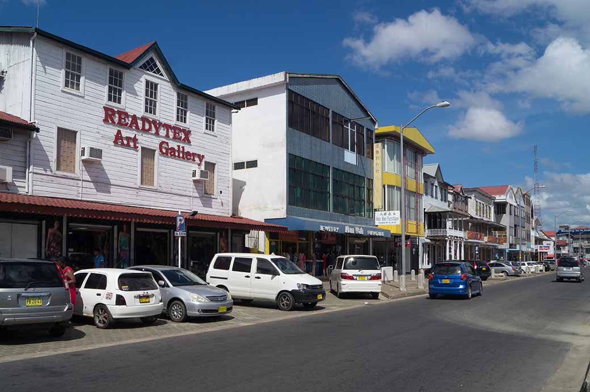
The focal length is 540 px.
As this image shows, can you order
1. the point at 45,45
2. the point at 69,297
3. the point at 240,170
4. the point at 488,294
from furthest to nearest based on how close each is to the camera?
1. the point at 240,170
2. the point at 488,294
3. the point at 45,45
4. the point at 69,297

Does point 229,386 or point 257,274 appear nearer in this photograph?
point 229,386

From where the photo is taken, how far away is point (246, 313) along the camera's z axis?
1697 centimetres

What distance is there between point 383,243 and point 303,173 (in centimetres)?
1530

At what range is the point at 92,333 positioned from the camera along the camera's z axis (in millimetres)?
12531

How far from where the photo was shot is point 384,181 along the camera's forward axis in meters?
40.2

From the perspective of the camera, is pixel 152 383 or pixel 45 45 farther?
pixel 45 45

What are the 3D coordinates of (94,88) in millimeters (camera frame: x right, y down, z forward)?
(-7448, -3982, 19891)

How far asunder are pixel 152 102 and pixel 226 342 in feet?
45.3

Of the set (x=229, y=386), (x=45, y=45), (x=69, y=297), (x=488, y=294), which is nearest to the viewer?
(x=229, y=386)

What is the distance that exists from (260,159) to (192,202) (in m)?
6.92

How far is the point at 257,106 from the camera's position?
30.3m

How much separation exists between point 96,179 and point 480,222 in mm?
58970

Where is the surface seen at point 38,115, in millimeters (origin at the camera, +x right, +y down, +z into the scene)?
(-8545, -2682, 17828)

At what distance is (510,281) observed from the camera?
39.9 meters

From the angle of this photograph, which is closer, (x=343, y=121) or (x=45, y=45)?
(x=45, y=45)

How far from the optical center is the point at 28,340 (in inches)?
448

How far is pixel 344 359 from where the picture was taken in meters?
9.24

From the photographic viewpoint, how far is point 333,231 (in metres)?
29.8

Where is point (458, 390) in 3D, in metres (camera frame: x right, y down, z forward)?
(2.22, 2.64, 7.27)

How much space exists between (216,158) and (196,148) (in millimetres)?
1425

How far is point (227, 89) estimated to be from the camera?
31.7 meters

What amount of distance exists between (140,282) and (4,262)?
3.49 metres
